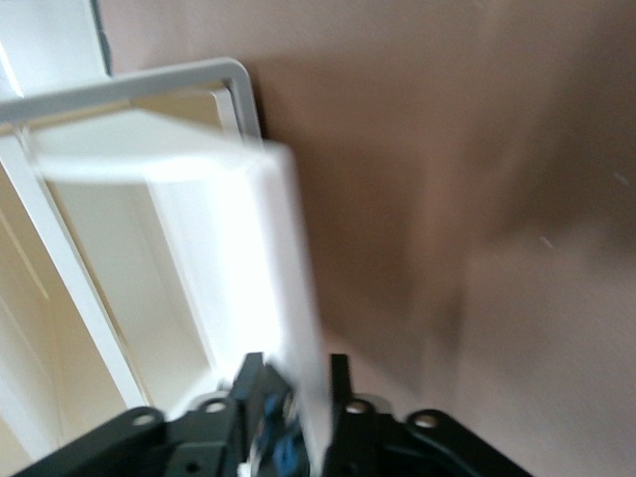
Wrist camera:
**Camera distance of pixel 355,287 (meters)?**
About 0.28 meters.

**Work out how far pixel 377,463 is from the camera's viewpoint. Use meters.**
About 0.09 meters.

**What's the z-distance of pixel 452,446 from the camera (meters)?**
About 0.10 meters.

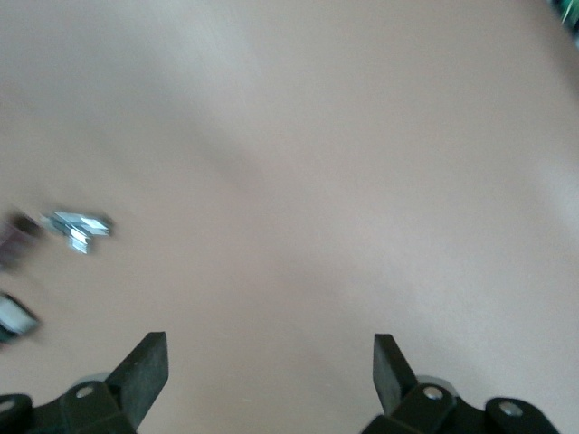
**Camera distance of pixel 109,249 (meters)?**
About 0.38 meters.

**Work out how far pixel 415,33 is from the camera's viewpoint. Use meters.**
About 0.35 meters.

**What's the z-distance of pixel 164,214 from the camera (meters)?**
About 0.37 meters.

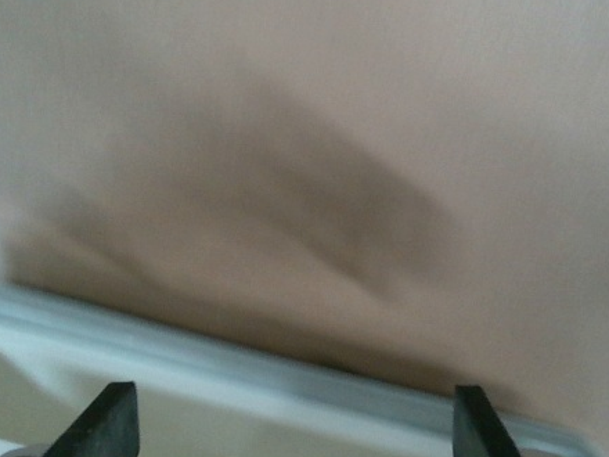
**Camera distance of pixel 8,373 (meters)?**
About 0.23 meters.

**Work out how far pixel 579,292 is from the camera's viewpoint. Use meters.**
About 0.19 meters.

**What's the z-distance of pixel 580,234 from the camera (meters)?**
About 0.18 meters.

